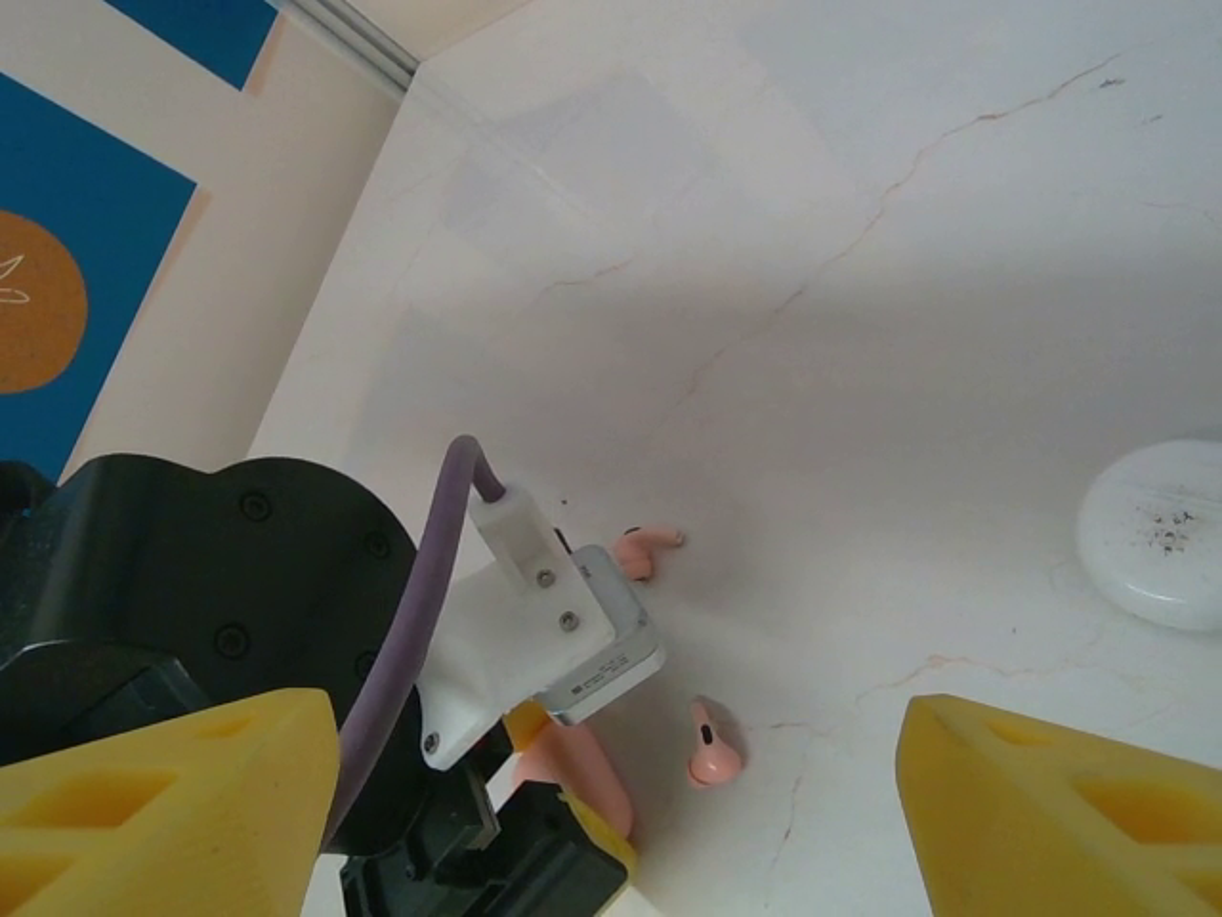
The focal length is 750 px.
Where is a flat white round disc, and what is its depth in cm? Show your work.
Position in the image: (1156, 533)
Endpoints: (1148, 447), (1148, 621)
Span in pixels = 621 - 447 = 174 px
True span ≈ 4.6 cm
Distance from the camera = focal length * true span / span in pixels = 750 * 4.6 / 174 = 19.8 cm
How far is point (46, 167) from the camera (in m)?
0.665
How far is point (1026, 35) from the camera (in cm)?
29.3
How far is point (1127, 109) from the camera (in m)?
0.255
